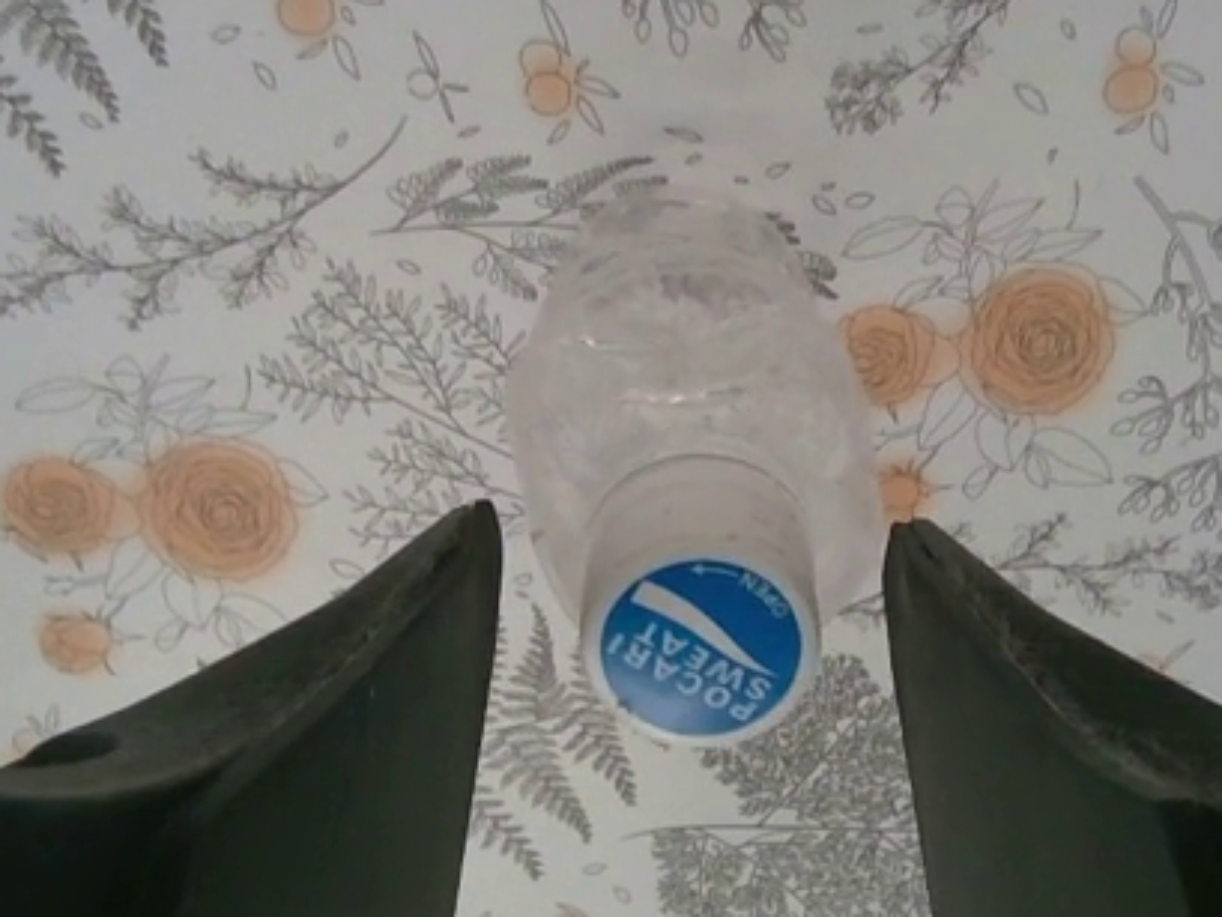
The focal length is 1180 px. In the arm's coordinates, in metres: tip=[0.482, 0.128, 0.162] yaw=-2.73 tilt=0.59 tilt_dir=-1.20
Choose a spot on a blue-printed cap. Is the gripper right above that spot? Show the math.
Blue-printed cap: pixel (703, 643)
Going straight down, the gripper lands at: (691, 534)
Gap right in the picture ~ 0.001 m
Gap up in the picture ~ -0.009 m
Picture right, in the arm's axes = (cos(yaw), sin(yaw)) = (cos(-2.73), sin(-2.73)) = (-0.916, -0.400)
Picture up, in the arm's axes = (-sin(yaw), cos(yaw)) = (0.400, -0.916)
Move = gap right * picture right + gap up * picture up = 0.001 * (-0.916, -0.400) + (-0.009) * (0.400, -0.916) = (-0.005, 0.008) m
New position = tip + move = (0.482, 0.128) + (-0.005, 0.008) = (0.477, 0.136) m
Length of the move = sqrt((-0.005)**2 + 0.008**2) = 0.009 m
Lined up (within 0.02 m)? 0.009 < 0.02, so yes
